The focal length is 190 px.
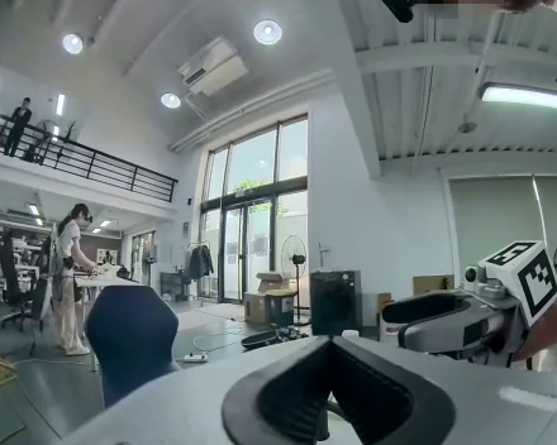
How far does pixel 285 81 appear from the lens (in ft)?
13.70

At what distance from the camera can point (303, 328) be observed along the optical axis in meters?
2.58

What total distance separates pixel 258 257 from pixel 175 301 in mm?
2716

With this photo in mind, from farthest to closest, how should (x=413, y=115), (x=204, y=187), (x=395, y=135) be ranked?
(x=204, y=187), (x=395, y=135), (x=413, y=115)

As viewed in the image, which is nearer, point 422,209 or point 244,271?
point 422,209

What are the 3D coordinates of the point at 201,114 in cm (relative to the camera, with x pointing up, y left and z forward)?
(306.2, 226.3, 516.8)

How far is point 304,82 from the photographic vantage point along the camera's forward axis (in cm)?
382.2

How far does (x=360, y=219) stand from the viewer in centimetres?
291.1

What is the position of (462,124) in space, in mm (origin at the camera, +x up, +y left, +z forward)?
(1085, -1770, 1266)

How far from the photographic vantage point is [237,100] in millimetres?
4905

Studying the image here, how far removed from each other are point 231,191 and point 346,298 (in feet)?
13.17

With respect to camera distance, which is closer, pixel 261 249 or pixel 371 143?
pixel 371 143

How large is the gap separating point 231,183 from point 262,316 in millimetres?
3551

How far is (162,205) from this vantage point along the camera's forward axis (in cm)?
564.8

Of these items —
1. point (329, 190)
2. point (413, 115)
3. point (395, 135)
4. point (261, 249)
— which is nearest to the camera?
point (413, 115)

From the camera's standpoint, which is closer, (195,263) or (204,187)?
(195,263)

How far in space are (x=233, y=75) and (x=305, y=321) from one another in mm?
5396

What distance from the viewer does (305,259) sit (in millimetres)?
3107

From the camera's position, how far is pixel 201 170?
18.798 ft

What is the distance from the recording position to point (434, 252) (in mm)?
2170

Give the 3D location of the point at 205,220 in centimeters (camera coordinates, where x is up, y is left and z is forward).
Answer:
(7.3, 206.1, 545.7)

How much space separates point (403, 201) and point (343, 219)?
1.02 metres

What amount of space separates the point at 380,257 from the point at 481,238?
167.2cm
